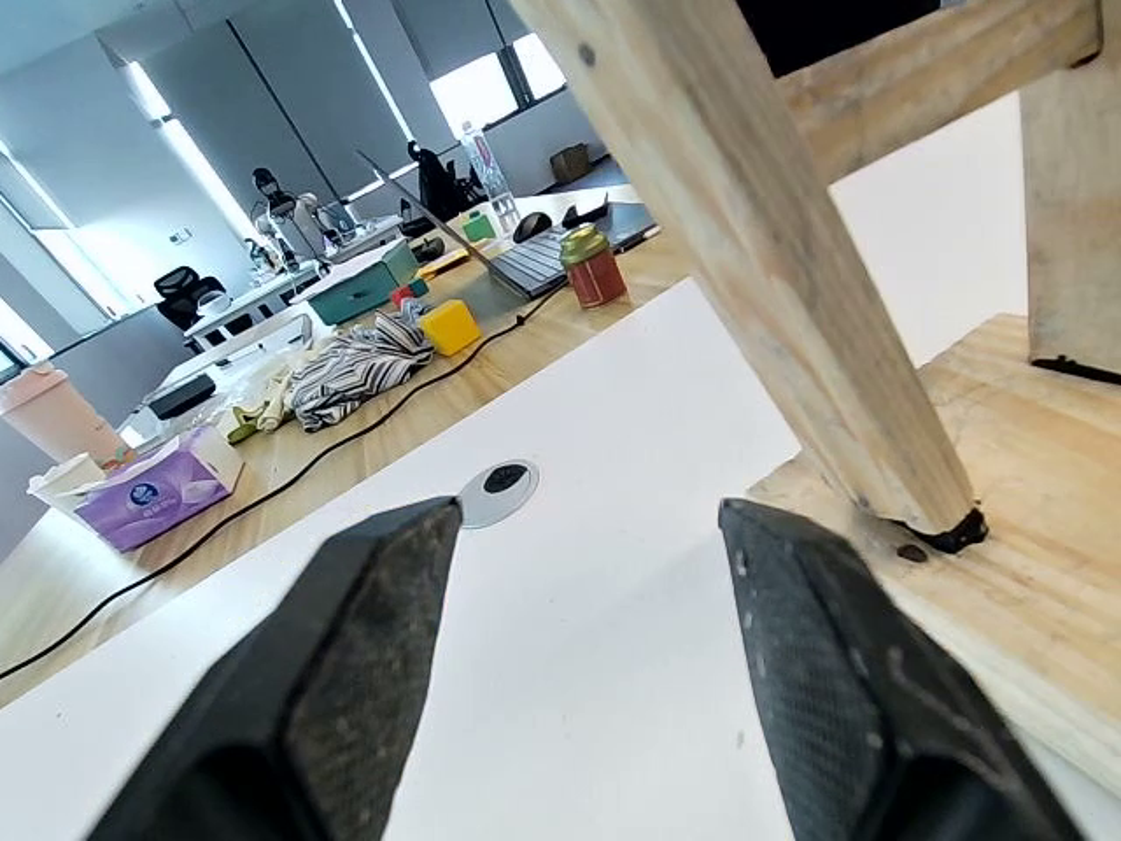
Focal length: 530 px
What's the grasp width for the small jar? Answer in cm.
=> 4.9
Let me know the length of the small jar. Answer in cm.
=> 7.6
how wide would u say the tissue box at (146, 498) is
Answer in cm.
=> 7.4
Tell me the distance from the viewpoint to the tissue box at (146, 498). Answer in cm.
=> 55.1
